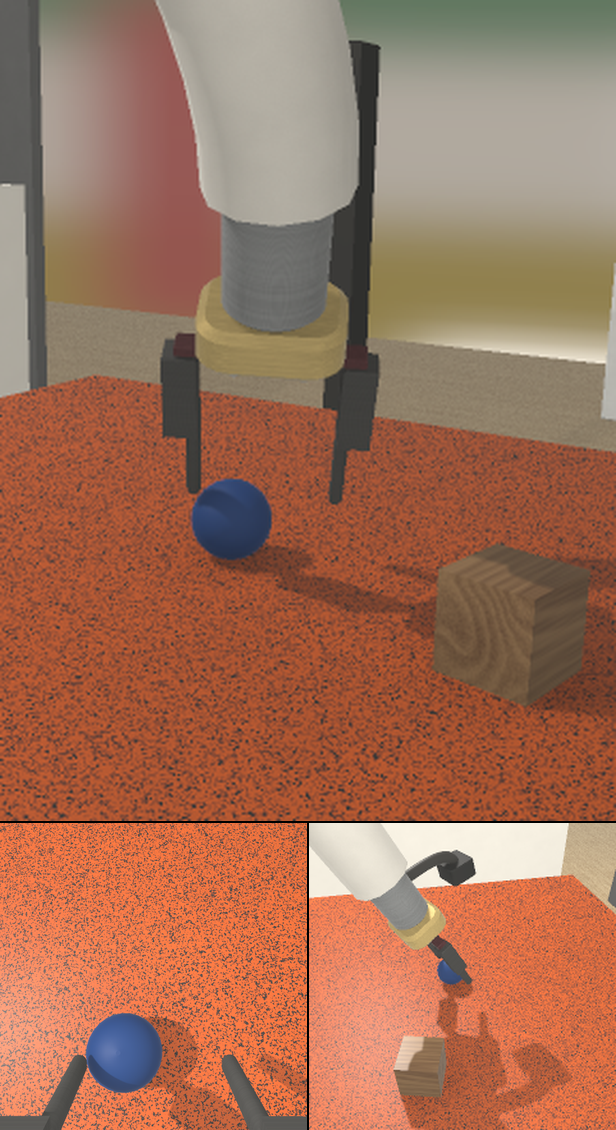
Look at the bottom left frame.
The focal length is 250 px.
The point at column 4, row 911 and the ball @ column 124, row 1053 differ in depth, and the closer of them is the ball @ column 124, row 1053.
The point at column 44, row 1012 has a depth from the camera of 18.8 centimeters.
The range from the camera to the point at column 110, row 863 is 21.7 centimeters.
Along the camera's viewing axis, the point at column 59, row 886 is 21.4 centimeters out.
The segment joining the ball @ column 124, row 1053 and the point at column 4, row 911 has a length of 16.4 centimeters.
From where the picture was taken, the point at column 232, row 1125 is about 16.6 centimeters away.
